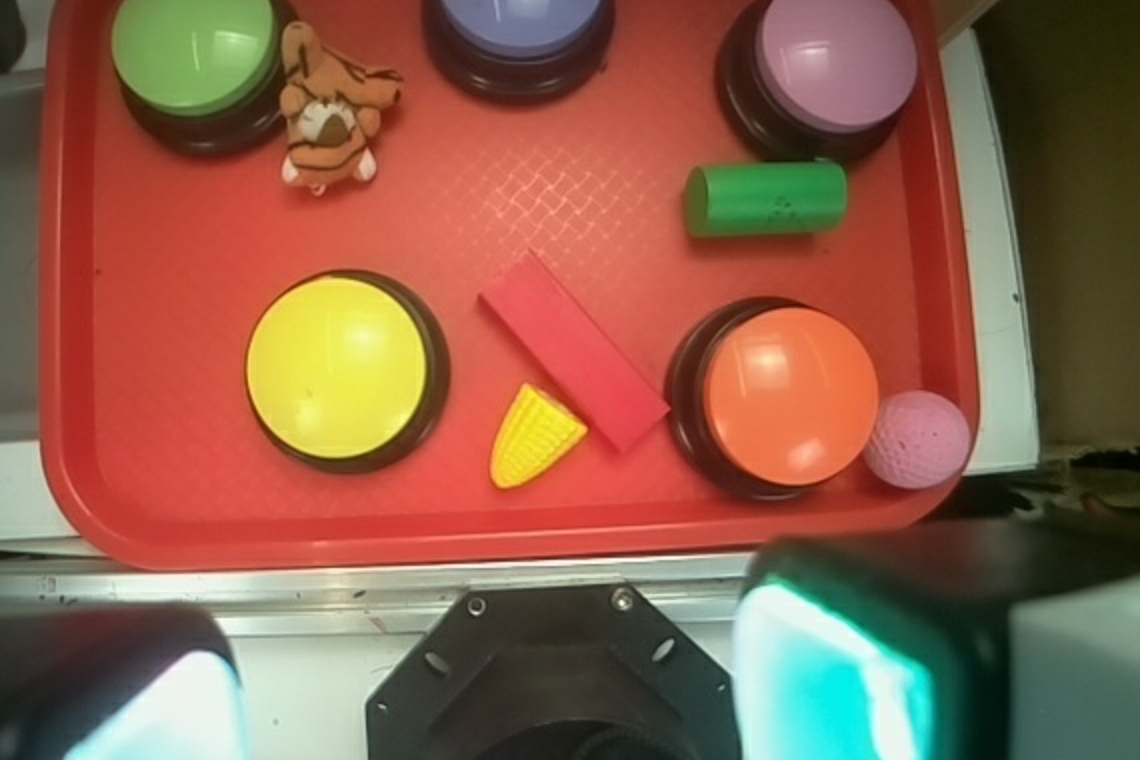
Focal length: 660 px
The width across the small yellow corn cob at (537, 437) works out to 27 mm.
At full length, the small yellow corn cob at (537, 437) measures close to 41 mm.
In reality, the red block at (573, 347) is 29 mm wide.
In the real world, the longest dimension of the red block at (573, 347) is about 90 mm.
The photo places the red tray at (169, 461) at a depth of 284 mm.
The 3D distance between the yellow button at (343, 367) and the small yellow corn cob at (537, 437) comes to 82 mm.
